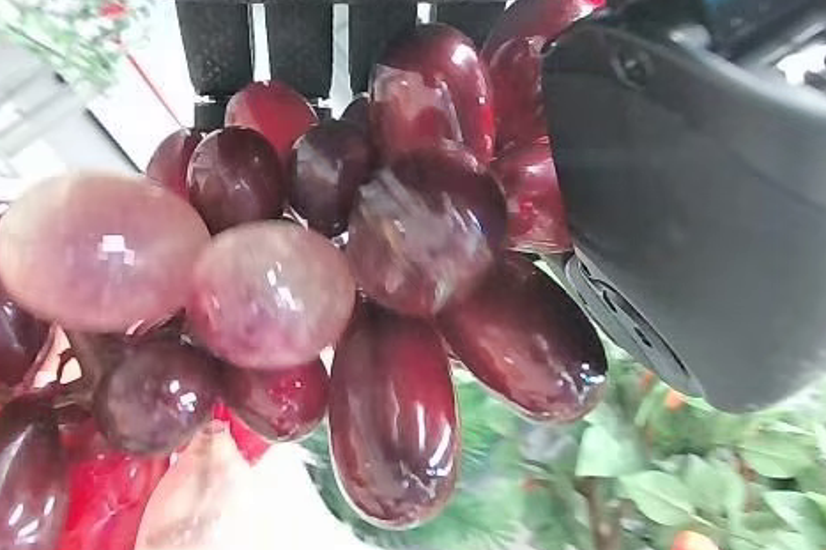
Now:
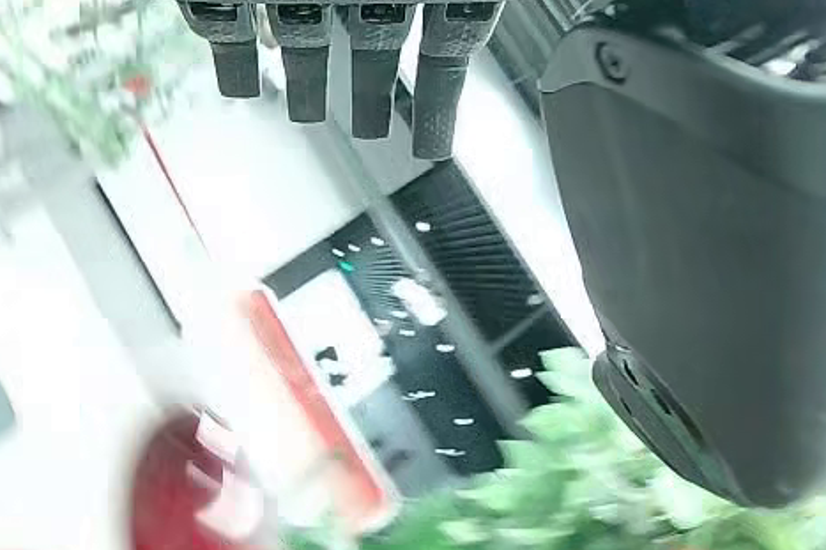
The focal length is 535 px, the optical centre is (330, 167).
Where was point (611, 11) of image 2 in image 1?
on the gripper
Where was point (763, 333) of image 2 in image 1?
on the gripper
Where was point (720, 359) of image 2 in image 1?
on the gripper
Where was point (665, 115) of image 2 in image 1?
on the gripper
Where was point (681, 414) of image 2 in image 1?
on the gripper
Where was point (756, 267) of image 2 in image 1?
on the gripper
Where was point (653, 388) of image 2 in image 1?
on the gripper
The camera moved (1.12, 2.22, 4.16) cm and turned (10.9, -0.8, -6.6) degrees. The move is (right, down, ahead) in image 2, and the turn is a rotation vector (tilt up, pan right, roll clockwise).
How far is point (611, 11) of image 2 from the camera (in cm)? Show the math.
Same point in image 1: it moves with the camera, so can't triangulate
Depth by eye ≈ 6.3 cm
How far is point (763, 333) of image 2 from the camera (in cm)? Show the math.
Same point in image 1: it moves with the camera, so can't triangulate
Depth by eye ≈ 6.0 cm
